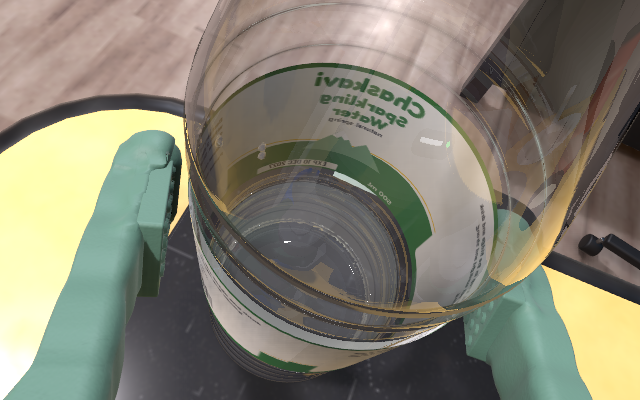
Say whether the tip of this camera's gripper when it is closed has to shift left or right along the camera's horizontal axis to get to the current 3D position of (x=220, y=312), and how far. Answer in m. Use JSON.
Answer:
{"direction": "left", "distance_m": 0.026}

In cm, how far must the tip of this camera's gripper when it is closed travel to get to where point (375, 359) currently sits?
8.5

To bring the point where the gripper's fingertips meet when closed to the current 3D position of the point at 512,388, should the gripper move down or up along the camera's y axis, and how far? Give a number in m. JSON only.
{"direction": "down", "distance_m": 0.037}

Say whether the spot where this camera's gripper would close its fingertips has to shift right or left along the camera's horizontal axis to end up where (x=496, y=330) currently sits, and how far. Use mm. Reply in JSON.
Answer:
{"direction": "right", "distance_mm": 40}

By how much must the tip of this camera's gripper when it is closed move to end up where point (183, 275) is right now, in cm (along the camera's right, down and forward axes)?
(-6.1, 2.8, 5.2)

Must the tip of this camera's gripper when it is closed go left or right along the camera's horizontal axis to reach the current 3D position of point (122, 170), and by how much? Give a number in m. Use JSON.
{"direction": "left", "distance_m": 0.052}

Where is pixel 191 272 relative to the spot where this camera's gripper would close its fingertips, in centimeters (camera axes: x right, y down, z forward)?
(-5.7, 2.7, 5.3)

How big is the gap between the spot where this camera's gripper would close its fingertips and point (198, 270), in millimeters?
81

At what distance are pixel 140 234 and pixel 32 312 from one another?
132 mm

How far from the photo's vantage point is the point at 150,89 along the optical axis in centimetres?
112.8

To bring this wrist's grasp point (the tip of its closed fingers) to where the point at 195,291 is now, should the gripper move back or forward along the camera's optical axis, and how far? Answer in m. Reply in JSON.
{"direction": "forward", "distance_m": 0.050}

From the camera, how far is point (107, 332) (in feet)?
0.23

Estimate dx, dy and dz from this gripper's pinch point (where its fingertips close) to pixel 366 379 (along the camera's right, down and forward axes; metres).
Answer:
(0.017, 0.071, 0.048)

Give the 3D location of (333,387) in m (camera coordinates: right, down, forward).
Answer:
(0.005, 0.076, 0.180)

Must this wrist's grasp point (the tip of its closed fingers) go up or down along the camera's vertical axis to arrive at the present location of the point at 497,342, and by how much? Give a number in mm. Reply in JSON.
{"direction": "down", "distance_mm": 31}

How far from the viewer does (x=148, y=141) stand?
0.11 metres

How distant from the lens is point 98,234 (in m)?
0.09

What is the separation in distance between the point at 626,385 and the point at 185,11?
1.33 m

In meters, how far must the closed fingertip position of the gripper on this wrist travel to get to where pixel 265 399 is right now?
0.09

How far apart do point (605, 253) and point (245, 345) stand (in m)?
1.33
